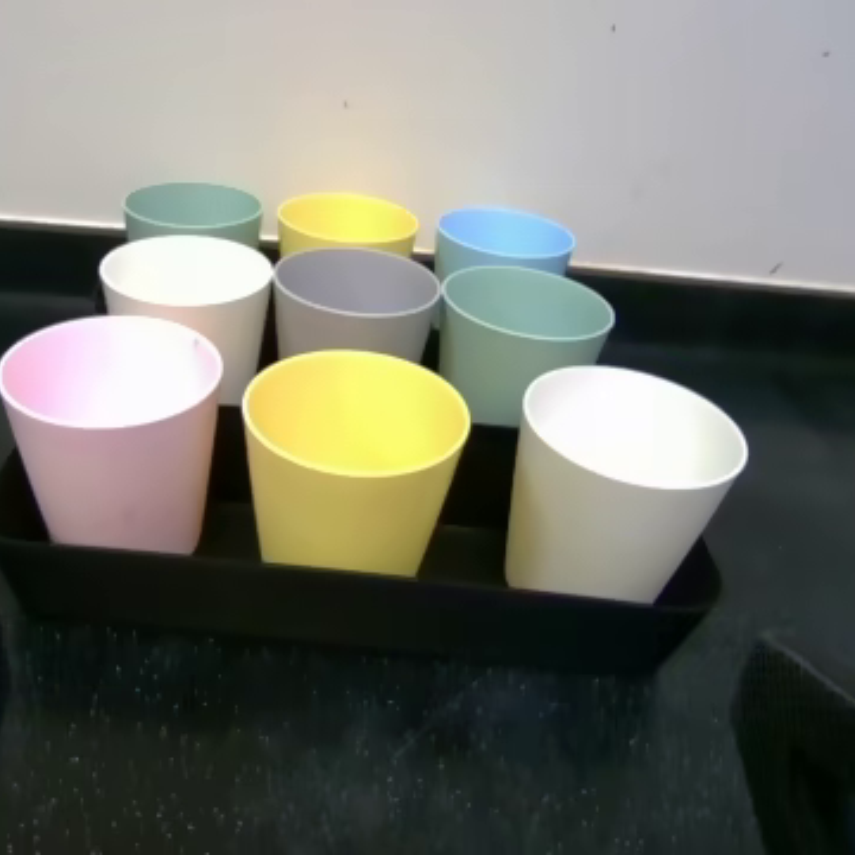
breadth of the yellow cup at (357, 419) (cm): 6.6
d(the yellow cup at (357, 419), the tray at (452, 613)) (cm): 8.1
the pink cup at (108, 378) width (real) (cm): 6.6
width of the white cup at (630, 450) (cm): 6.3
